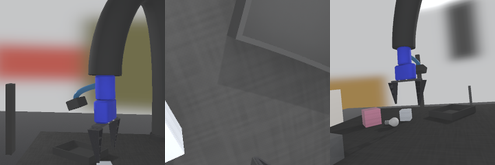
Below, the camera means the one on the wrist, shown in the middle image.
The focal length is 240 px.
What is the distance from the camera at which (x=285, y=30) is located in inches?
6.58

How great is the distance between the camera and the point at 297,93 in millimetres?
188

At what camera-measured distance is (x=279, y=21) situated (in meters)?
0.164

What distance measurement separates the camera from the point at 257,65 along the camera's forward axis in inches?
6.73

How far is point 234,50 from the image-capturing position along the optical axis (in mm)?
163

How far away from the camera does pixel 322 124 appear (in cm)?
20.6

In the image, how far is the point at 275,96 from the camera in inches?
7.20

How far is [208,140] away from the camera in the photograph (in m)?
0.177
